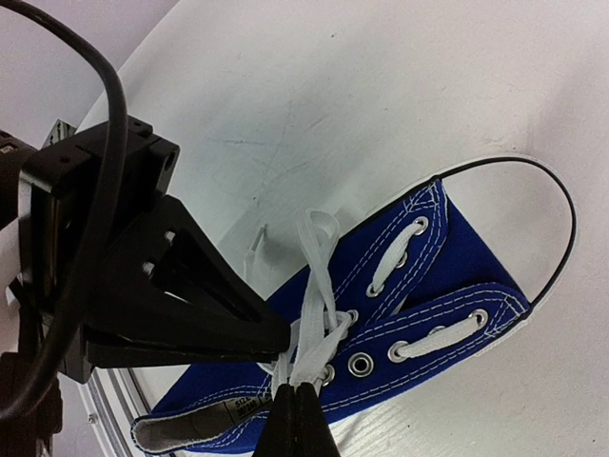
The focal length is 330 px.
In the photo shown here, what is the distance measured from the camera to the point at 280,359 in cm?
12.7

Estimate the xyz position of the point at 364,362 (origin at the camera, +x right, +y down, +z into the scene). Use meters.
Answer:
(0.026, 0.051, 0.118)

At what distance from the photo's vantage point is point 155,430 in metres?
0.145

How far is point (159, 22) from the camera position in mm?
419

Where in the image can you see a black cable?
(116, 143)

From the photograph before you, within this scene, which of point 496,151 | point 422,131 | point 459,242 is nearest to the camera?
point 459,242

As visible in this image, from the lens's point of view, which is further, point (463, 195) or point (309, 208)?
point (309, 208)

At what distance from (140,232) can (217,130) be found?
0.604 feet

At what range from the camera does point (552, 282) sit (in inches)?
4.29

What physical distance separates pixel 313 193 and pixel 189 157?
13.4cm

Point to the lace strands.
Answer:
(318, 285)

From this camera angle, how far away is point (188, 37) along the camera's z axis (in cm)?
35.2

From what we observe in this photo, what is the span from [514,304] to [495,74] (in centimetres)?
15.1

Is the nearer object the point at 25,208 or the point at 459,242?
the point at 25,208

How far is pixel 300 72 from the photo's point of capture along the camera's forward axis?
0.246 m

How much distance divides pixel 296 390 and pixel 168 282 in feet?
0.271

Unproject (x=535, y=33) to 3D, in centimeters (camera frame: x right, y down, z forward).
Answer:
(16.9, -13.9, 16.1)

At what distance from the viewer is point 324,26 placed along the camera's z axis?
0.813 ft

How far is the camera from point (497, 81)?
0.558 feet
